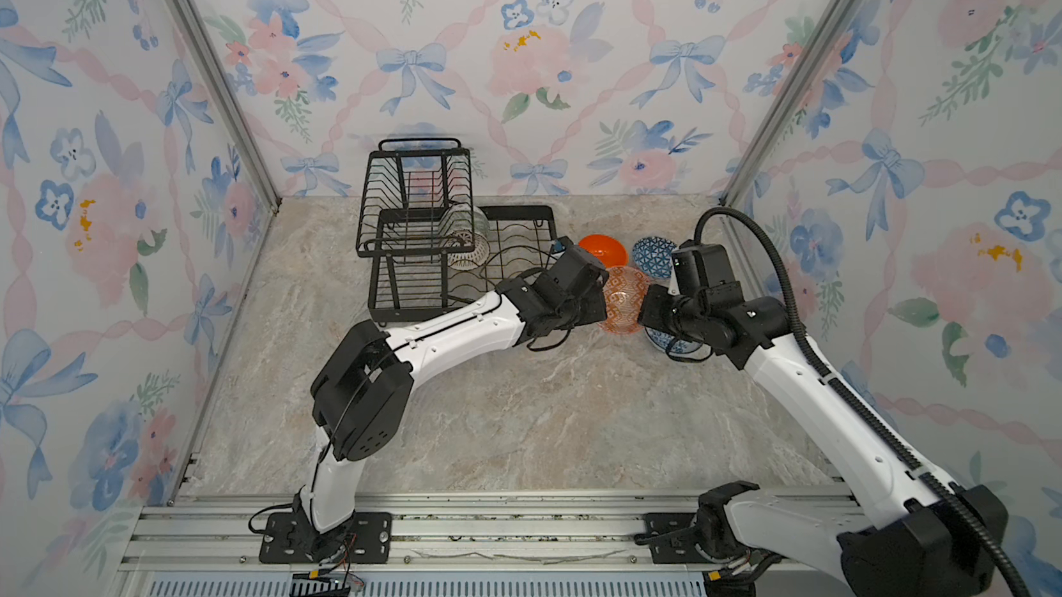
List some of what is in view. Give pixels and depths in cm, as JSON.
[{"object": "brown white pattern bowl", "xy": [468, 261], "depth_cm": 108.5}, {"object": "green geometric pattern bowl", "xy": [477, 219], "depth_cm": 110.4}, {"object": "black wire dish rack", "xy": [434, 251], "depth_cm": 81.3}]
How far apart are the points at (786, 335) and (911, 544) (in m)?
0.199
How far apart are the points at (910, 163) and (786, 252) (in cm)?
33.1
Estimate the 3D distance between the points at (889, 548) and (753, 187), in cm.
92.9
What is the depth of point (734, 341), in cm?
54.3
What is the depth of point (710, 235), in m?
1.153
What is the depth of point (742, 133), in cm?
110.2
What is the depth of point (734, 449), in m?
0.844
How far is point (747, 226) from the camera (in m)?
0.574
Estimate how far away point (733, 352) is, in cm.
55.5
